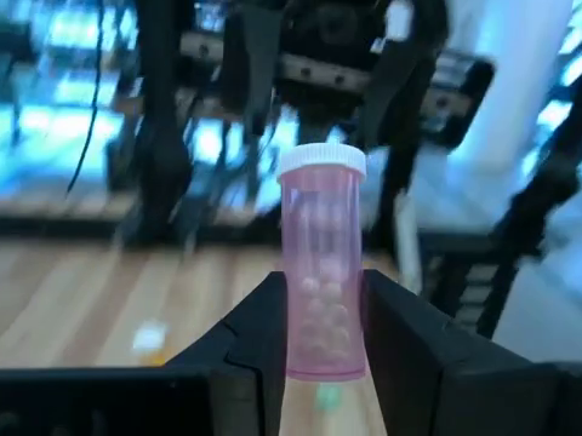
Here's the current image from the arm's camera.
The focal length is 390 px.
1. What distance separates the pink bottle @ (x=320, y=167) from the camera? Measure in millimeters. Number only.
105
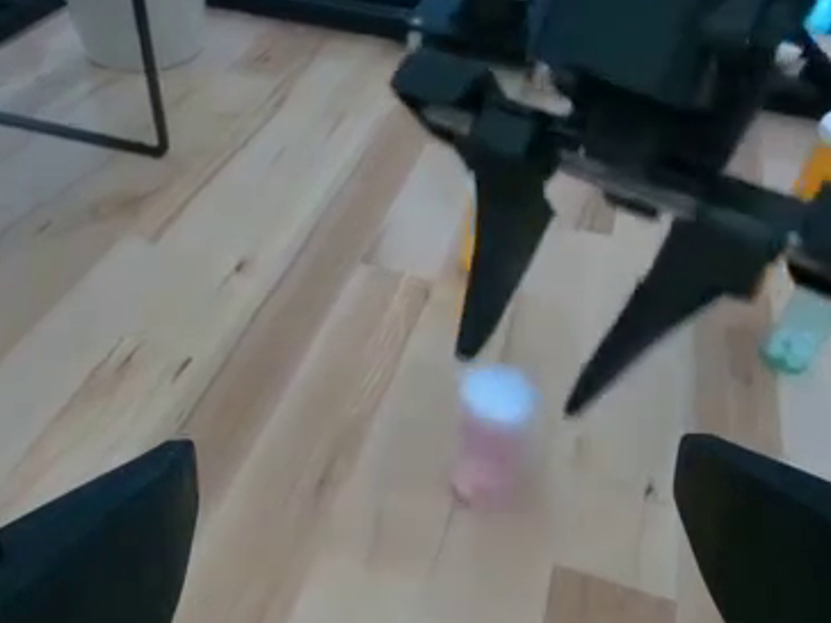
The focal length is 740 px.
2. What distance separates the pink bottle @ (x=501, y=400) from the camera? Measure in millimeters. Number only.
267
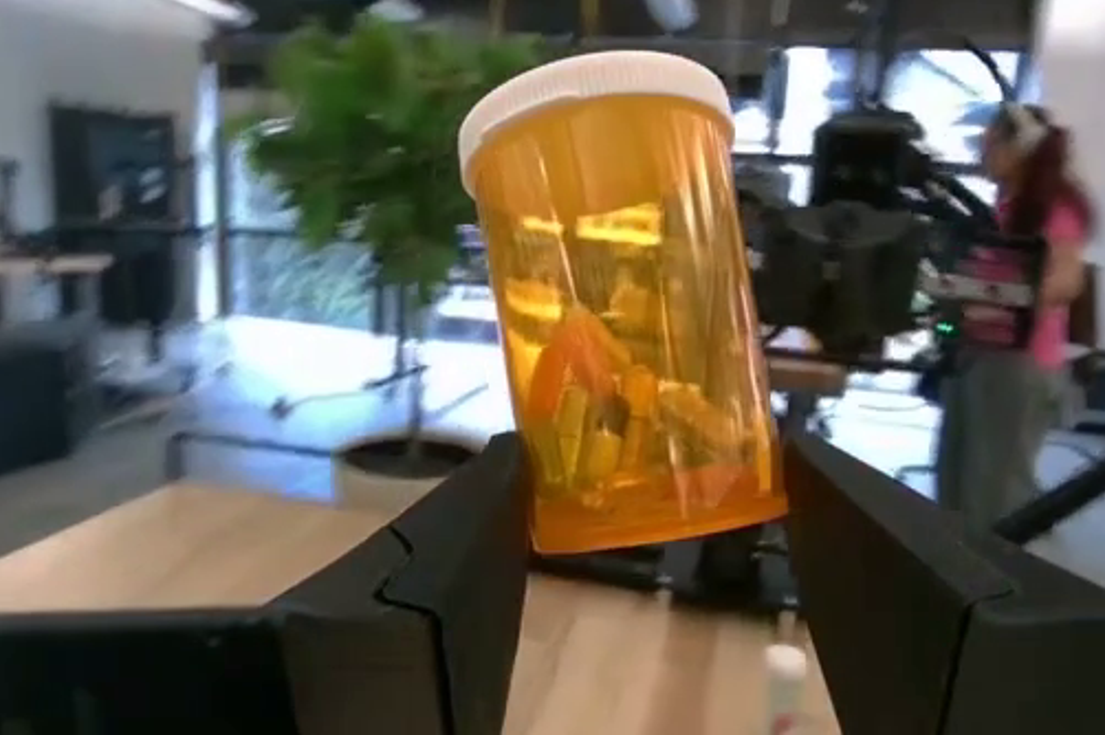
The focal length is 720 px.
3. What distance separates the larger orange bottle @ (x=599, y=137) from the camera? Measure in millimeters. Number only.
98
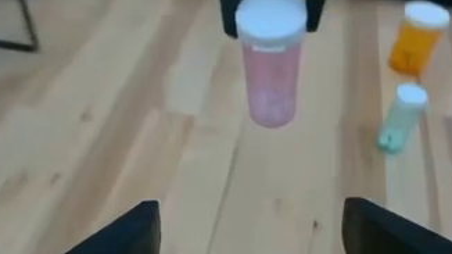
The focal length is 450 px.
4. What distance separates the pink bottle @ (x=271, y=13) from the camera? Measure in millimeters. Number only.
166
